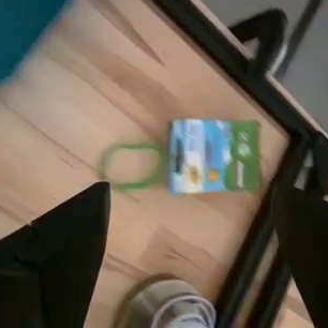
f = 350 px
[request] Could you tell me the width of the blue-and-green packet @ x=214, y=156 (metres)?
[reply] 0.075 meters
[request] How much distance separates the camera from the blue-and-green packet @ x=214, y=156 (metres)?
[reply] 0.365 meters
